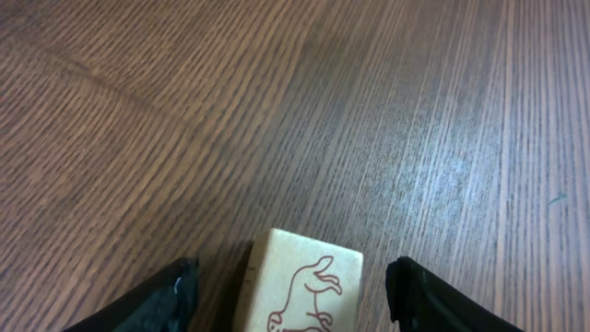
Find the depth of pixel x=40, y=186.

Looks like 10 centimeters.

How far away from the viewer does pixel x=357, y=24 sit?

Its depth is about 16 centimeters.

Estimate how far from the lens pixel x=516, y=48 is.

20 centimeters or so.

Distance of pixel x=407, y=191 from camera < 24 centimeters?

yes

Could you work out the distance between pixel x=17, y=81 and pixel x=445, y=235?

roughly 18 centimeters

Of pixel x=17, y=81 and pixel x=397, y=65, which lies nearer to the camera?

Closer: pixel x=17, y=81

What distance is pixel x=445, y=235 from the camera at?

About 13 centimeters.

